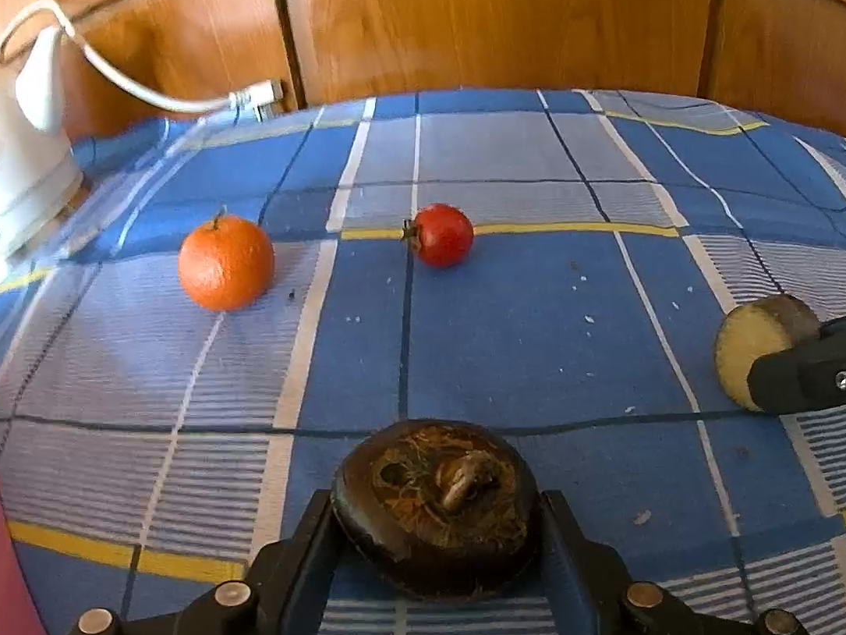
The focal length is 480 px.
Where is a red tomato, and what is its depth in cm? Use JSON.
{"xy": [442, 235], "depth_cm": 18.4}
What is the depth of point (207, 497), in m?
0.129
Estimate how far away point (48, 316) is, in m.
0.189
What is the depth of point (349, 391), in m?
0.155
